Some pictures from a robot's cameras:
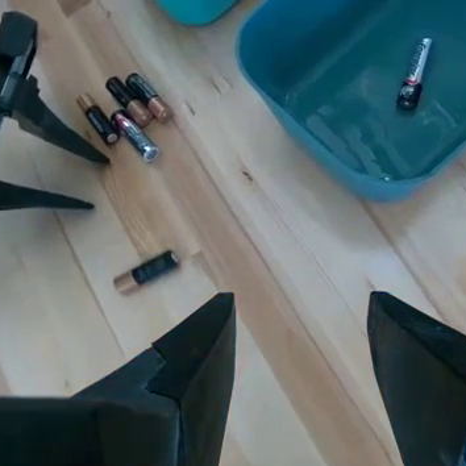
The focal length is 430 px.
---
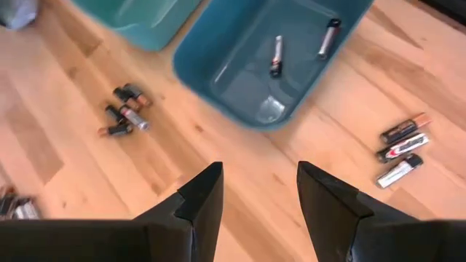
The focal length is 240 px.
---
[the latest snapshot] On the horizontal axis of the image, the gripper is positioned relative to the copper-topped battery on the left.
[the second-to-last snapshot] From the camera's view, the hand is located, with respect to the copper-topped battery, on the right.
